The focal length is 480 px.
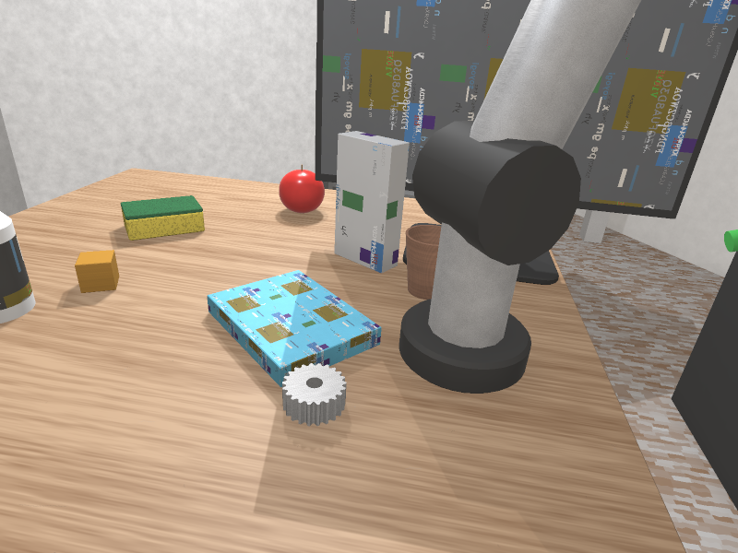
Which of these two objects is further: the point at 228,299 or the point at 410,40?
the point at 410,40

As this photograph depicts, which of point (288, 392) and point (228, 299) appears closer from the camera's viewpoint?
point (288, 392)

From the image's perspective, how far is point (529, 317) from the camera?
0.578 m

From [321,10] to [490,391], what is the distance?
0.521 metres

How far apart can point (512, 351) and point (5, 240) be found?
0.513m

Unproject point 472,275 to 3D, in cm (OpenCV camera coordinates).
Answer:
(9.1, -0.1, 41.9)

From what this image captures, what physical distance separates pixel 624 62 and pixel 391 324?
1.434 feet

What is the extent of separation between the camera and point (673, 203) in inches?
25.93

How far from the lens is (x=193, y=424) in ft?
1.283

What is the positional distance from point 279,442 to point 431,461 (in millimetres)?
119

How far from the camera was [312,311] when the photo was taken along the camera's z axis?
1.695 ft

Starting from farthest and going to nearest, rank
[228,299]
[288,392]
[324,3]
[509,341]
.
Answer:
[324,3], [228,299], [509,341], [288,392]

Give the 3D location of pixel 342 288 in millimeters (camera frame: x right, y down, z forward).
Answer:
(-34, 16, 614)

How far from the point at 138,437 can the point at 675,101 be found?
703mm

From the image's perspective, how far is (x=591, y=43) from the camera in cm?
35.2

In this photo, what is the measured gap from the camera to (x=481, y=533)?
1.050 ft

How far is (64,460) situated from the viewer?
35.2 centimetres

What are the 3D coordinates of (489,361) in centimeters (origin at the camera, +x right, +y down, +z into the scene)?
(10.9, 7.7, 43.4)

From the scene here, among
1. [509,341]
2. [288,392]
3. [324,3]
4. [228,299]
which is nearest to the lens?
[288,392]

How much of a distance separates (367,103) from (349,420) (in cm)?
44.9

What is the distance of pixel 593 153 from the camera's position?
2.127 ft

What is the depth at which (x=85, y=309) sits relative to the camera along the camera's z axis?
53.5cm

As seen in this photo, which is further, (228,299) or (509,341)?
(228,299)
